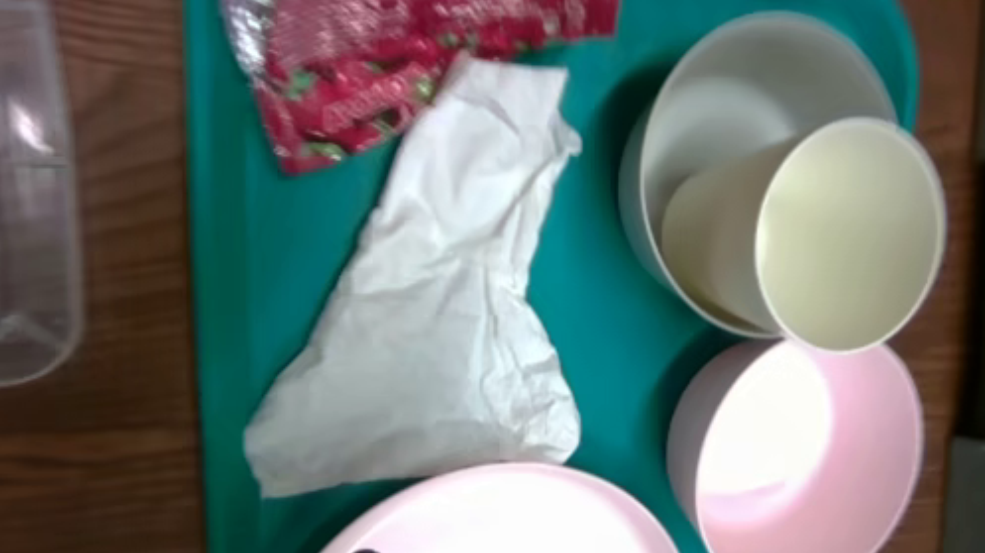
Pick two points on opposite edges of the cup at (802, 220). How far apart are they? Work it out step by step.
Physical size ~ 7.4 cm
Edges: (775, 146), (851, 350)
Size in the image = sqrt((851 - 775)**2 + (350 - 146)**2) = 218 px
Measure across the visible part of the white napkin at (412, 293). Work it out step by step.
Physical size ~ 13.4 cm
Edges: (411, 477), (414, 126)
Size in the image = sqrt((414 - 411)**2 + (477 - 126)**2) = 351 px
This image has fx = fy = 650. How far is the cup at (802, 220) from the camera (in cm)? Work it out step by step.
Distance from the camera = focal length * physical size / size in the image = 650 * 7.4 / 218 = 22.1 cm
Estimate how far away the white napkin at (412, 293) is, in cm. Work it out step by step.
Distance from the camera = focal length * physical size / size in the image = 650 * 13.4 / 351 = 24.8 cm
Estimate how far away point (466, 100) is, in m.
0.213
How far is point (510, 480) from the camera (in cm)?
26.9
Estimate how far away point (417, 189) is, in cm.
21.6
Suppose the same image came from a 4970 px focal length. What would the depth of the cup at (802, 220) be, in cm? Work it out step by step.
Distance from the camera = focal length * physical size / size in the image = 4970 * 7.4 / 218 = 168.7 cm
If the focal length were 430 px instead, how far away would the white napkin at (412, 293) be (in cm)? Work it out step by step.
Distance from the camera = focal length * physical size / size in the image = 430 * 13.4 / 351 = 16.4 cm
